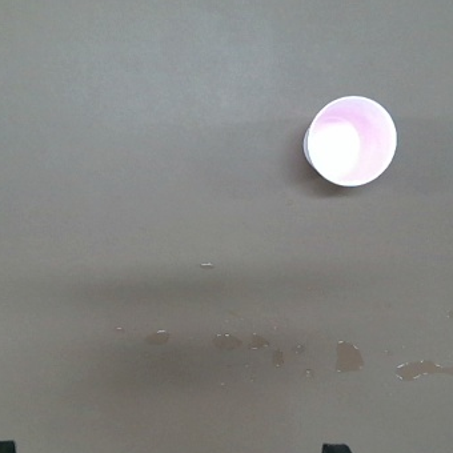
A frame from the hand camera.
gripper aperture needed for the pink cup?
About 84 mm across.
